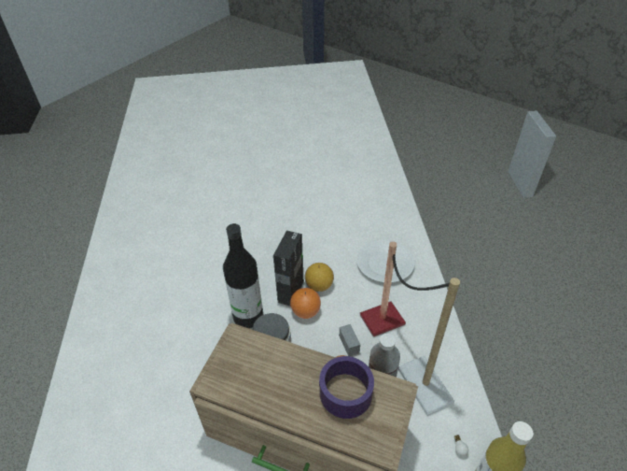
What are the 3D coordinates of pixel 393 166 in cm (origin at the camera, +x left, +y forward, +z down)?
(-25.4, 165.5, -21.9)

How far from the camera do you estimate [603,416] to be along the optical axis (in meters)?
1.97

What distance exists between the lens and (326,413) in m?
0.90

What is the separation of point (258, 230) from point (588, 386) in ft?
4.88

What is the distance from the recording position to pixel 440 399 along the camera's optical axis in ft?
3.55

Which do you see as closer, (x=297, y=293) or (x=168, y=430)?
(x=168, y=430)

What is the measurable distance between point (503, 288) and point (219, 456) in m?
1.75

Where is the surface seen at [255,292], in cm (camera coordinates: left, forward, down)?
(13.2, 114.9, 12.7)

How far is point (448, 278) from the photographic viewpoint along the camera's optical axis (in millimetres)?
2440

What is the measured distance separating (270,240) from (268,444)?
621 millimetres

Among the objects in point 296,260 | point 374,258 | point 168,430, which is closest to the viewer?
point 168,430

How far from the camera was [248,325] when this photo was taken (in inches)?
47.95

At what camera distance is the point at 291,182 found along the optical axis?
5.273 ft

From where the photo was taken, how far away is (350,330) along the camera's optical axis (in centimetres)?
117.9

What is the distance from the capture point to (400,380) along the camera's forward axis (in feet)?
3.10

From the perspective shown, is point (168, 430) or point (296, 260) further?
point (296, 260)

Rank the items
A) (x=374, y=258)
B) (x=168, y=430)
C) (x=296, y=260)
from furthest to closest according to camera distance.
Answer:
1. (x=374, y=258)
2. (x=296, y=260)
3. (x=168, y=430)

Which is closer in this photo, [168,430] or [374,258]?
[168,430]

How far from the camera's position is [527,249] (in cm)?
256.4

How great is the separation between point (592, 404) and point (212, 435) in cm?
161.9

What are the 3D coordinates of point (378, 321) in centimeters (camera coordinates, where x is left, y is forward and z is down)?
(-15.2, 122.0, 20.4)

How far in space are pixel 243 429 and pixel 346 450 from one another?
0.19 metres

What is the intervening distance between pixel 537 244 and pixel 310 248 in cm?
162.1
